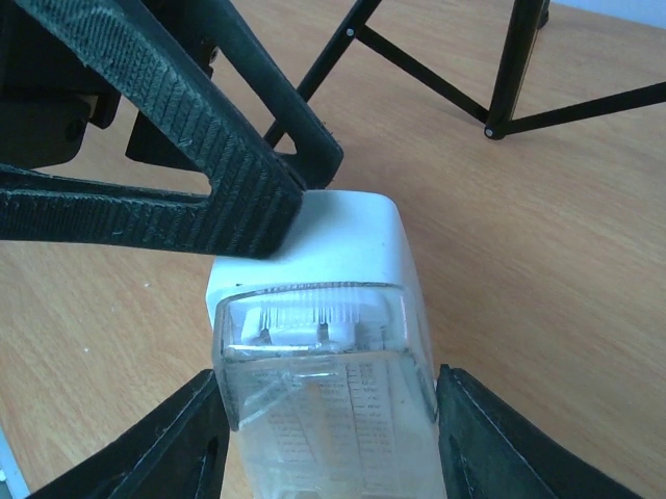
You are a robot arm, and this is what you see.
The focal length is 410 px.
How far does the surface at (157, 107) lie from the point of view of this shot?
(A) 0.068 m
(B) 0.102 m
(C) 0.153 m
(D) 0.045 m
A
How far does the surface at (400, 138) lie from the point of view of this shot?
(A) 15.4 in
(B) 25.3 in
A
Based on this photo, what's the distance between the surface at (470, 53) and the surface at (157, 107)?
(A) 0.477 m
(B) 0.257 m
A
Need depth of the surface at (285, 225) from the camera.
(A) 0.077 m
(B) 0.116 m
A
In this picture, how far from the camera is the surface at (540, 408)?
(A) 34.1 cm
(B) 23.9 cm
B
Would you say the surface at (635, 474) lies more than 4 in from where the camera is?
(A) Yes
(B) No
A
